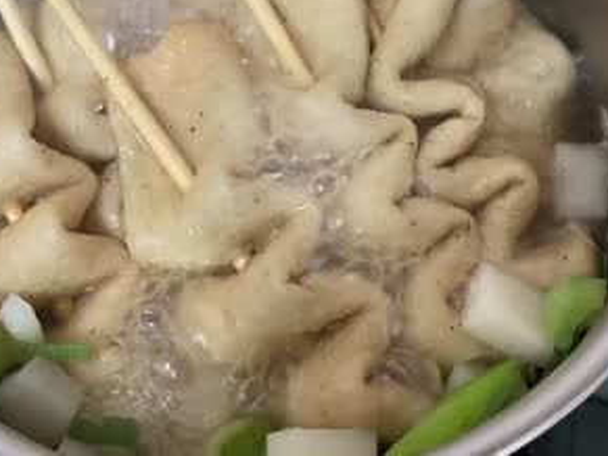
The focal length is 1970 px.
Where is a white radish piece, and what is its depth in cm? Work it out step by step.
Location: (506, 314)
Edge pixels: (473, 275), (546, 360)
Size in the image = √((546 − 473)² + (360 − 275)²) = 112 px
Real size ≈ 3.1 cm
Depth = focal length × real size ÷ size in the image = 1970 × 3.1 ÷ 112 = 54.5 cm
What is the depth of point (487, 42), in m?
0.595
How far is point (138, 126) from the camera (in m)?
0.546
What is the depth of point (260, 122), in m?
0.563
